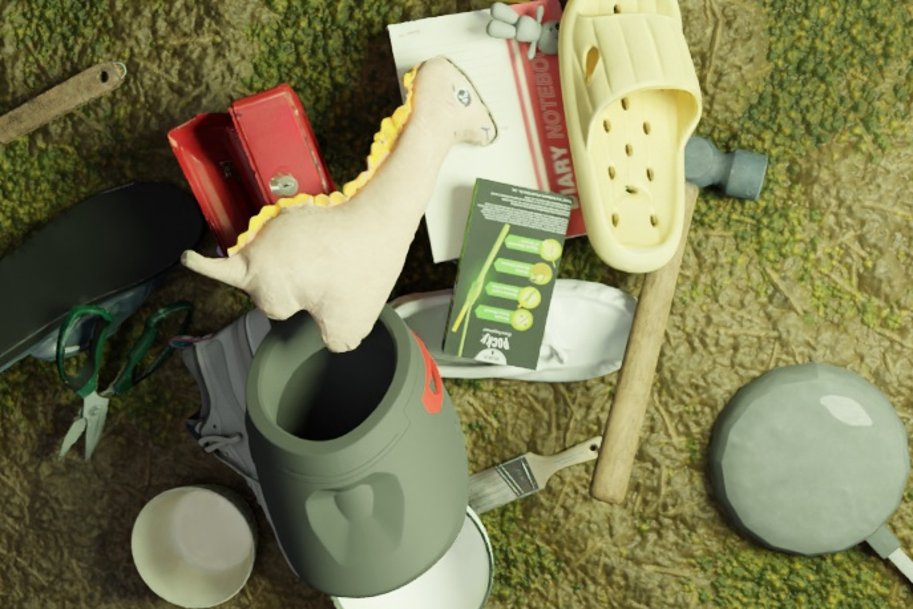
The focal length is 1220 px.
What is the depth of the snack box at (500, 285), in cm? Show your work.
Edges: (526, 187), (489, 364)
True size parallel to the image plane ~ 15.1 cm
Size in the image = sqrt((526 - 489)**2 + (364 - 187)**2) = 181 px
Depth = focal length * true size / size in the image = 1220 * 15.1 / 181 = 101.8 cm
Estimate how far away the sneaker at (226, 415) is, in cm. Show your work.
Edges: (268, 318), (267, 521)
True size parallel to the image plane ~ 18.4 cm
Size in the image = sqrt((268 - 267)**2 + (521 - 318)**2) = 203 px
Depth = focal length * true size / size in the image = 1220 * 18.4 / 203 = 110.6 cm
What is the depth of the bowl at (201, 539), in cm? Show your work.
Edges: (130, 545), (256, 545)
True size parallel to the image plane ~ 11.7 cm
Size in the image = 256 - 130 = 126 px
Depth = focal length * true size / size in the image = 1220 * 11.7 / 126 = 113.3 cm
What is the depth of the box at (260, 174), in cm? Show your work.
Edges: (192, 192), (314, 133)
True size parallel to the image plane ~ 11.6 cm
Size in the image = sqrt((314 - 192)**2 + (192 - 133)**2) = 136 px
Depth = focal length * true size / size in the image = 1220 * 11.6 / 136 = 104.1 cm
